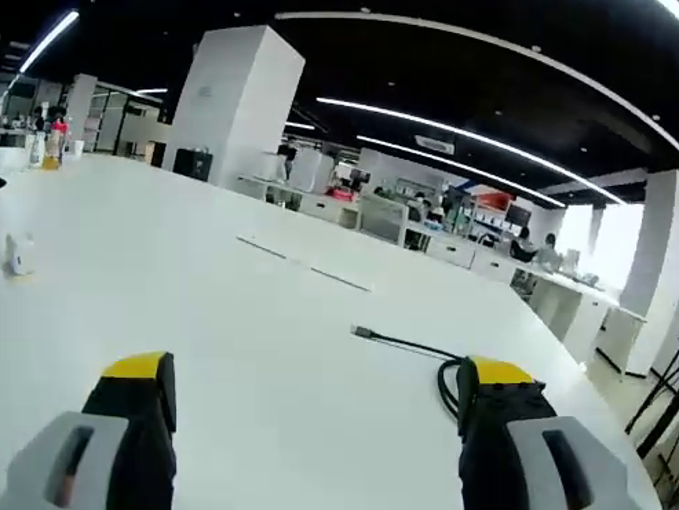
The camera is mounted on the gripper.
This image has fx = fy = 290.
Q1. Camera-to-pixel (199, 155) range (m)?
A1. ~2.61 meters

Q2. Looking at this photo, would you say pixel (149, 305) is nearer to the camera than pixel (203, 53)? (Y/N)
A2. Y

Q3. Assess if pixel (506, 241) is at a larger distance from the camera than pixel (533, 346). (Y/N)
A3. Y

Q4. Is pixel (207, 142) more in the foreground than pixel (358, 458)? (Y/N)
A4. N

